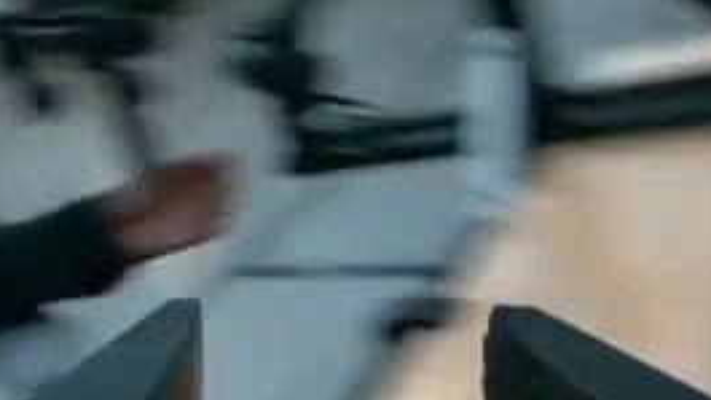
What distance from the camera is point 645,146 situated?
636mm

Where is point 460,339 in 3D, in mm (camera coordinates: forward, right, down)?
(512, 59, 81)

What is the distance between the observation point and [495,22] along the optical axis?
661 millimetres

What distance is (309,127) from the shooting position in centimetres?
82.0

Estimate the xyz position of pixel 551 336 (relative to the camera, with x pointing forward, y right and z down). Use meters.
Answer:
(0.093, 0.020, 0.014)

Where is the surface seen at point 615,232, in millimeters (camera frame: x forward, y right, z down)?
(554, 158, 19)

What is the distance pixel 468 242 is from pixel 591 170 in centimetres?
10.6

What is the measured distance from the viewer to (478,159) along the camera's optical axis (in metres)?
0.646

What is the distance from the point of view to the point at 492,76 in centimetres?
65.6

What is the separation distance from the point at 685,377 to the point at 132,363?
0.390m

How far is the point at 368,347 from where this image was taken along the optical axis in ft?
1.765

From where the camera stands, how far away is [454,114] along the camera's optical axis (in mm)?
761

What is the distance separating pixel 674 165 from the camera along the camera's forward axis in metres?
0.599

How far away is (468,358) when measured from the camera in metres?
0.493

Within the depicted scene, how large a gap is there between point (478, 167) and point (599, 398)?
572 mm

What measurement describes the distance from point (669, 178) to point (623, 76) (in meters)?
0.149

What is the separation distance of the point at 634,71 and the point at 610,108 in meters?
0.053
